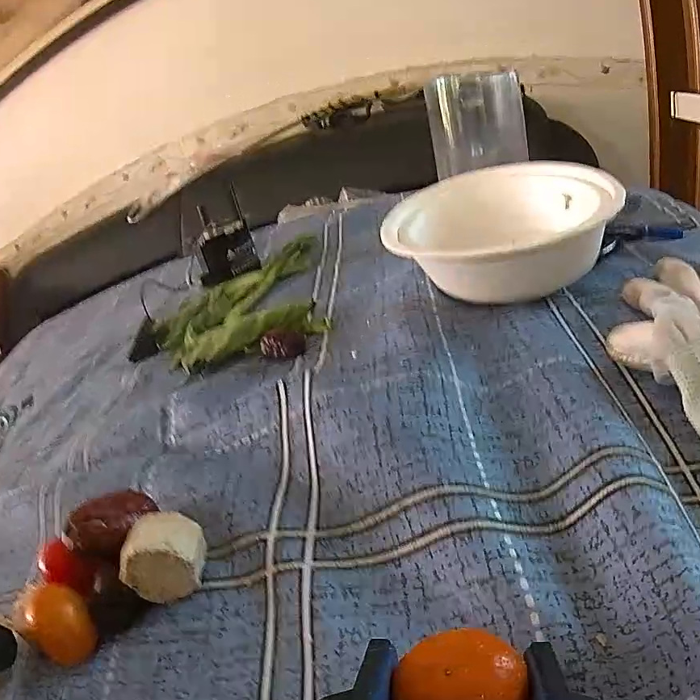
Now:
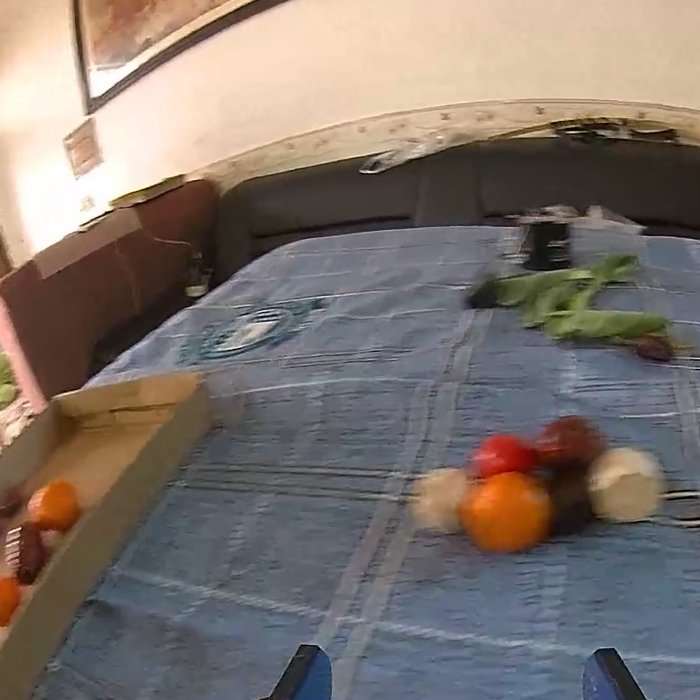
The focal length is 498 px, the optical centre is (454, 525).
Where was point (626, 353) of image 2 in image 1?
[255, 363]
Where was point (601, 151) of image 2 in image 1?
[349, 132]
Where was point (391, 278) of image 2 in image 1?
[90, 349]
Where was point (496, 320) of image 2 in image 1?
[148, 371]
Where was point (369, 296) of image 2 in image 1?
[65, 379]
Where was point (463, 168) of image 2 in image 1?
[218, 189]
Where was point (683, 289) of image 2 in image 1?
[366, 255]
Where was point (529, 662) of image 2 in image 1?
out of view
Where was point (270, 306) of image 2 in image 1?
out of view
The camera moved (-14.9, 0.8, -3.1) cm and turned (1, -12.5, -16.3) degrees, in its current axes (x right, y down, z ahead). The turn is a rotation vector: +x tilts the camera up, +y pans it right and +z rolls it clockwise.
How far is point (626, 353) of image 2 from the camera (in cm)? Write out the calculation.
In image 1: (255, 363)
Lens distortion: too large to triangulate
Depth by eye ~ 31.6 cm
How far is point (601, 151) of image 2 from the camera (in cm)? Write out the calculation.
In image 1: (349, 132)
Lens distortion: too large to triangulate
Depth by eye ~ 97.0 cm
